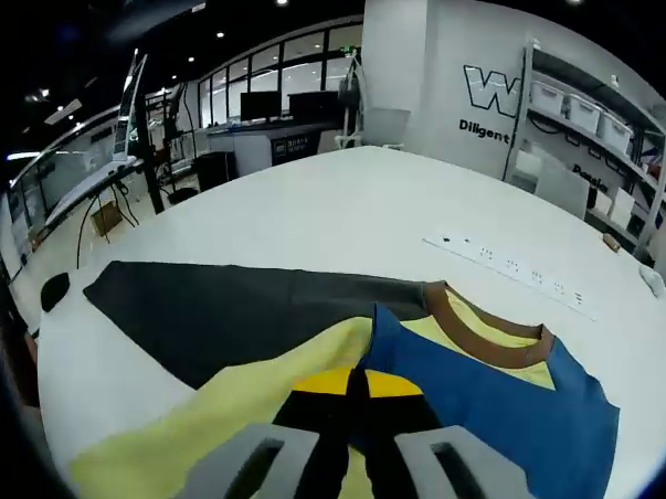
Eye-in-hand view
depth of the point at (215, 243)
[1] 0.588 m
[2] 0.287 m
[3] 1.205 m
2
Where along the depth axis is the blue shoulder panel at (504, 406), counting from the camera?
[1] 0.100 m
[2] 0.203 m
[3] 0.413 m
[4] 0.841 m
1
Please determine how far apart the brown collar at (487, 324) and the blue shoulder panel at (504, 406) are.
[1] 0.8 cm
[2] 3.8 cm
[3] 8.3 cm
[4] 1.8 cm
3
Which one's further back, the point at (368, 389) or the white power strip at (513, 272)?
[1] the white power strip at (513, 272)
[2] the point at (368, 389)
1
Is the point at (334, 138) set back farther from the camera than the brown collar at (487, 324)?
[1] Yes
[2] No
1
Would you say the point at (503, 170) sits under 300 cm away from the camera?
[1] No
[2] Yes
2
